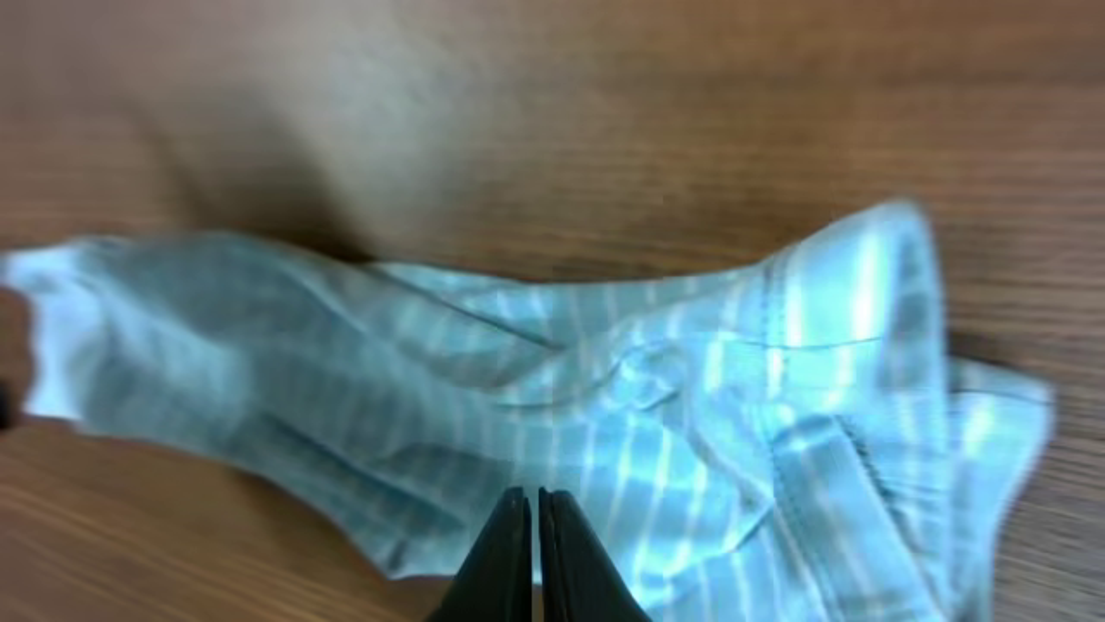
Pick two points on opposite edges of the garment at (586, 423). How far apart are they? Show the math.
Actual size: about 27.8 cm
Edges: (150, 440), (1051, 406)
Size in pixels = sqrt((1051 - 150)^2 + (440 - 406)^2) = 902 px
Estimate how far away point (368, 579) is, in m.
0.208
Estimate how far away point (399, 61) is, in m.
0.167
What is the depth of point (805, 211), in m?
0.134
